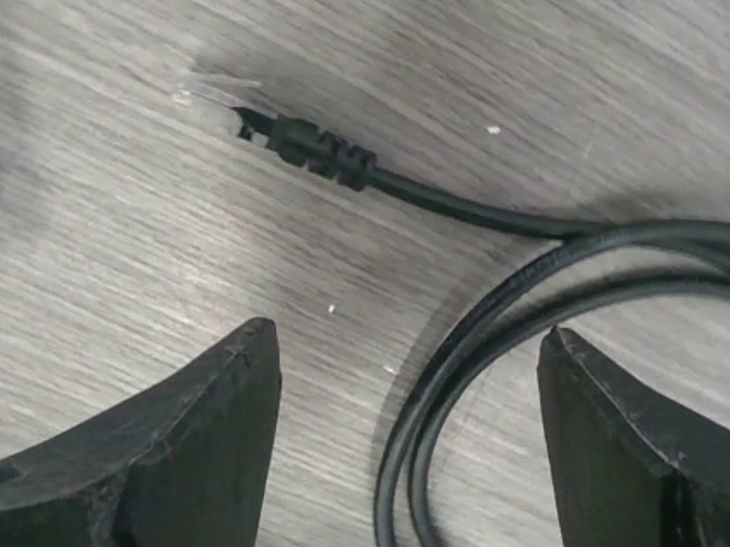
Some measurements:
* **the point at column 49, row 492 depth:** 67 millimetres.
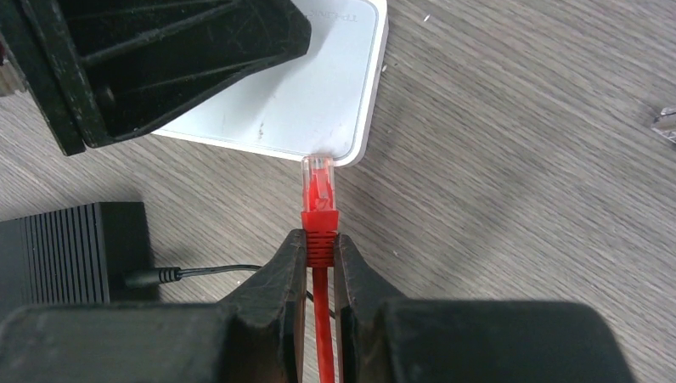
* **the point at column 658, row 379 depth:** 151 millimetres.
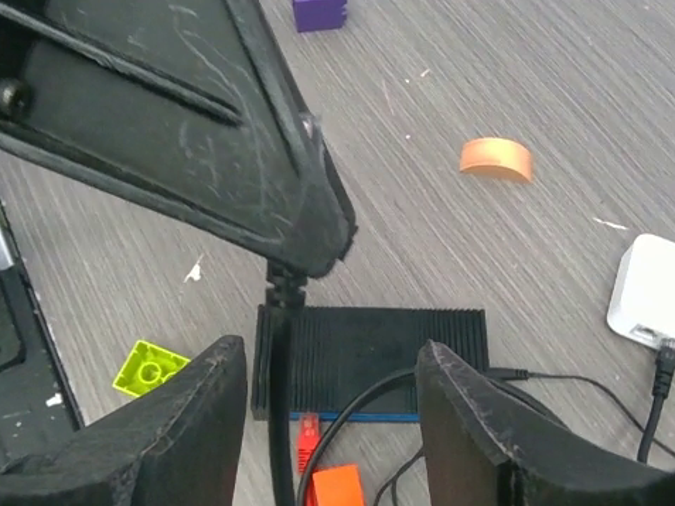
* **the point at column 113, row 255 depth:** 420 millimetres.
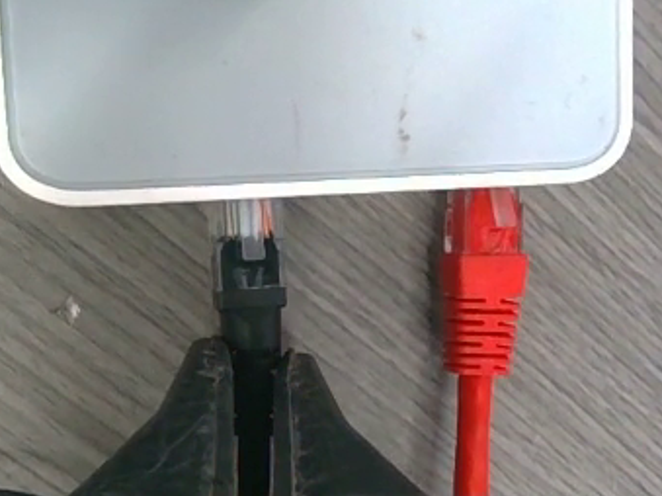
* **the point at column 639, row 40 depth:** 170 millimetres.
